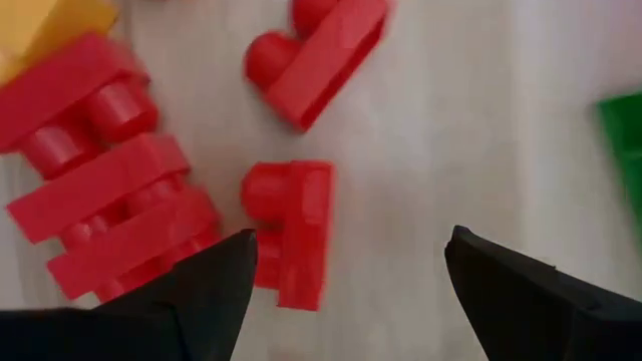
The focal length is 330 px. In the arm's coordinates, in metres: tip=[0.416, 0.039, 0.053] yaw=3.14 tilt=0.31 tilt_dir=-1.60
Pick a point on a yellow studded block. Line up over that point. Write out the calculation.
Yellow studded block: at (41, 23)
Spot straight below the gripper: (341, 212)
Error right in the picture ≈ -0.119 m
Error up in the picture ≈ 0.078 m
Picture right, in the arm's axes = (cos(yaw), sin(yaw)) = (cos(3.14), sin(3.14)) = (-1.000, 0.002)
Picture up, in the arm's axes = (-sin(yaw), cos(yaw)) = (-0.002, -1.000)
Move = error right × picture right + error up × picture up = -0.119 × (-1.000, 0.002) + 0.078 × (-0.002, -1.000) = (0.119, -0.078) m
Goal = tip + move = (0.416, 0.039) + (0.119, -0.078) = (0.535, -0.039) m
Distance to move = √(0.119² + (-0.078)²) = 0.142 m
Lined up to begin with (within 0.02 m)? 0.142 ≥ 0.02, so no
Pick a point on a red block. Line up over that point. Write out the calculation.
Red block: at (286, 194)
Spot straight below the gripper: (341, 212)
Error right in the picture ≈ -0.025 m
Error up in the picture ≈ 0.012 m
Picture right, in the arm's axes = (cos(yaw), sin(yaw)) = (cos(3.14), sin(3.14)) = (-1.000, 0.002)
Picture up, in the arm's axes = (-sin(yaw), cos(yaw)) = (-0.002, -1.000)
Move = error right × picture right + error up × picture up = -0.025 × (-1.000, 0.002) + 0.012 × (-0.002, -1.000) = (0.025, -0.012) m
Goal = tip + move = (0.416, 0.039) + (0.025, -0.012) = (0.441, 0.027) m
Distance to move = √(0.025² + (-0.012)²) = 0.028 m
Lined up to begin with (within 0.02 m)? 0.028 ≥ 0.02, so no
